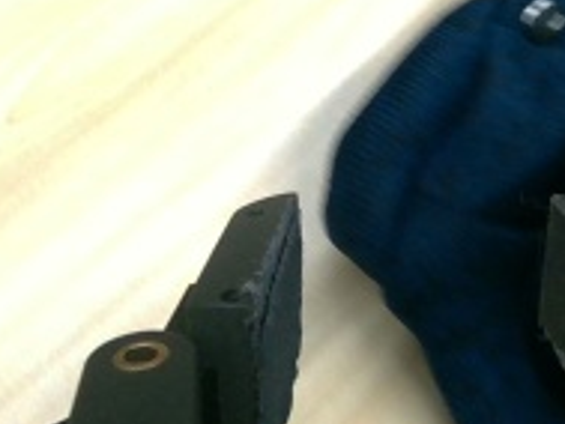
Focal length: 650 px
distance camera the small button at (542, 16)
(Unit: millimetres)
168 millimetres
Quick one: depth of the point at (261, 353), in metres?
0.076 metres
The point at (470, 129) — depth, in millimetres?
154 millimetres
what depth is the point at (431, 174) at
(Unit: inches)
6.1 inches
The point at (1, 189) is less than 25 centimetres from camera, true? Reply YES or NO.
YES
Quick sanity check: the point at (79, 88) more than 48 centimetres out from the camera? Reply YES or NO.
NO
